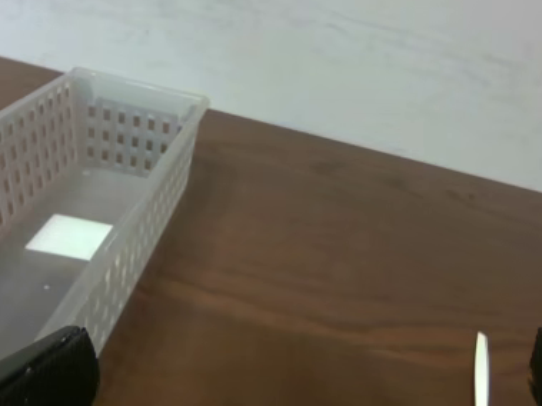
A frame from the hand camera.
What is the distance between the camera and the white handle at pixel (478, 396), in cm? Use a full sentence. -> The camera is separated from the white handle at pixel (478, 396) by 31 cm.
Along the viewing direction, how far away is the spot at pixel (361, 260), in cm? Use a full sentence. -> The camera is separated from the spot at pixel (361, 260) by 41 cm.
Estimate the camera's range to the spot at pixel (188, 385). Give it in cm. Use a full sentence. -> In this image, the depth of the spot at pixel (188, 385) is roughly 28 cm.
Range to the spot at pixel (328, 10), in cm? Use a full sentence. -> The camera sees the spot at pixel (328, 10) at a depth of 53 cm.
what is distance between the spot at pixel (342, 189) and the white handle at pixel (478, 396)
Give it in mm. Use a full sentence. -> The estimated distance from the white handle at pixel (478, 396) to the spot at pixel (342, 189) is 258 mm.
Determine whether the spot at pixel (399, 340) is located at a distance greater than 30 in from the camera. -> Nope.
